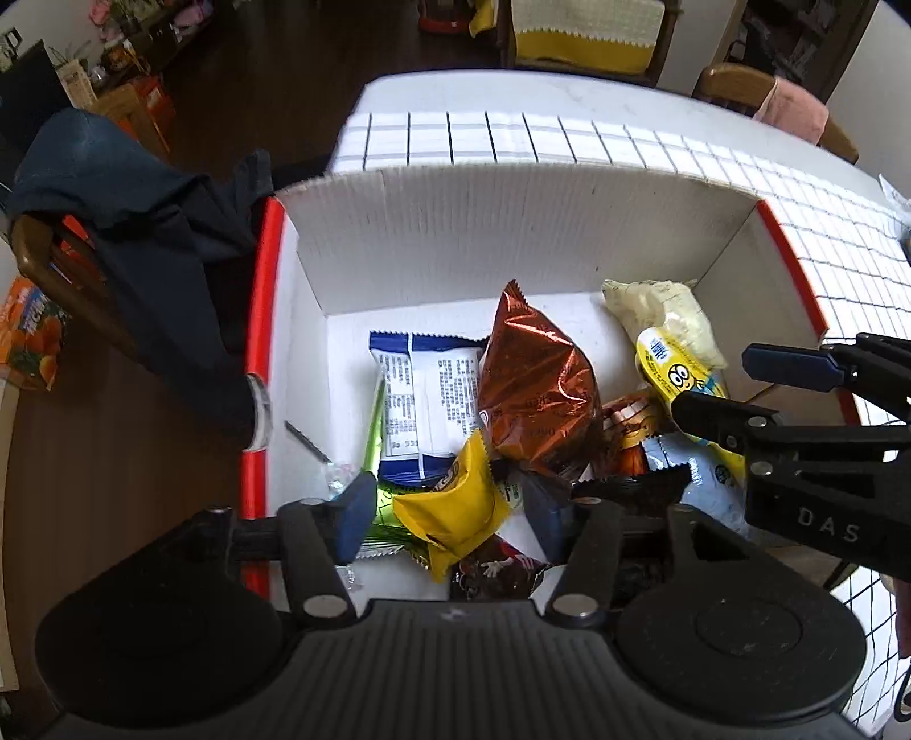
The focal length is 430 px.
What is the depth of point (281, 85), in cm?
160.5
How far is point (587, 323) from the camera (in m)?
0.272
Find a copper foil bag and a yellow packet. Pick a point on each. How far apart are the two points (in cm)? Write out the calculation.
Copper foil bag: at (539, 407), depth ~ 18.3 cm
Yellow packet: at (456, 515), depth ~ 17.3 cm
Gap in the image plane ~ 5.8 cm
Depth gap = 18.3 - 17.3 = 1.0 cm
Straight-line distance = sqrt(gap in the image plane**2 + depth gap**2) = sqrt(5.8**2 + 1.0**2) = 5.9 cm
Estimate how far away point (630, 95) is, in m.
0.410
